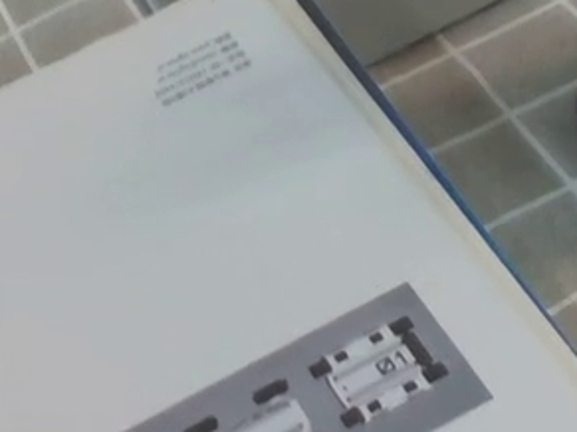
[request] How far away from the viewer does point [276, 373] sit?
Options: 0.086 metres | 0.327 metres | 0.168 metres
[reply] 0.327 metres
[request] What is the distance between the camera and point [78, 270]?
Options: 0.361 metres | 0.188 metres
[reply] 0.361 metres
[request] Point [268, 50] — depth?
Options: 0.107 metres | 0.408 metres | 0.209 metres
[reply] 0.408 metres
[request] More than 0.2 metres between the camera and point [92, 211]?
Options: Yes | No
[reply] Yes
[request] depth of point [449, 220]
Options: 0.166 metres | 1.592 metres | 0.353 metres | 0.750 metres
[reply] 0.353 metres
